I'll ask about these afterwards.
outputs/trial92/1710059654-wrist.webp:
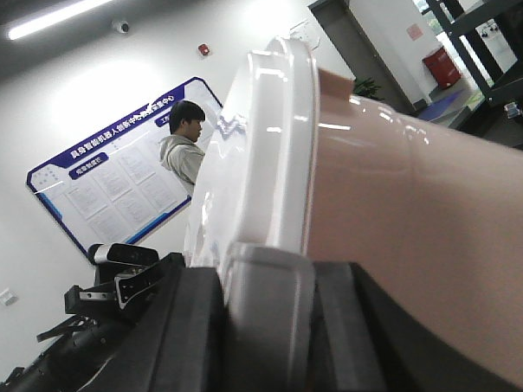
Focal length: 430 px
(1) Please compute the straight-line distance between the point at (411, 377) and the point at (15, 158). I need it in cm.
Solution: 354.1
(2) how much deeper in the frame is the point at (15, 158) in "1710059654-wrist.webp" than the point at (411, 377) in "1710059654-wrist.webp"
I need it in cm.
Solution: 303.1
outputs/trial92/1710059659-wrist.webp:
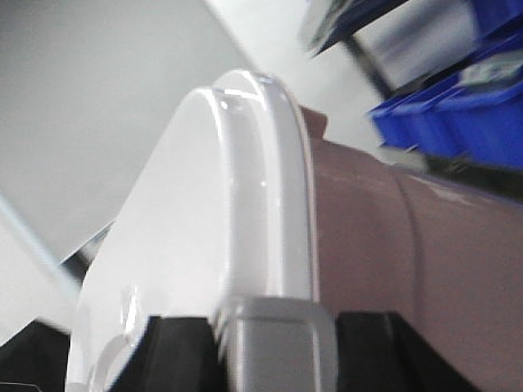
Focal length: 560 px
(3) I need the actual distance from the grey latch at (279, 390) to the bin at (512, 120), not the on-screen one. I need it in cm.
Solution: 94.0
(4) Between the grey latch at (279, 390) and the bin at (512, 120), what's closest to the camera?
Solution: grey latch
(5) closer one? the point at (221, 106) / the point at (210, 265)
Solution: point at (210, 265)
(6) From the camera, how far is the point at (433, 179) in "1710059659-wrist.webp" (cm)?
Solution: 21.6
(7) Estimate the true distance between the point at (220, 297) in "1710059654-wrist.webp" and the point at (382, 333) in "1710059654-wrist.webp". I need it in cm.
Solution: 3.6
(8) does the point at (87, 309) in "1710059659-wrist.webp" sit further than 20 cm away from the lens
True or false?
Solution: true
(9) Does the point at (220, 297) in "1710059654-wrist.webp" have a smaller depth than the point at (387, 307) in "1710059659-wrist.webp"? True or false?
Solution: true
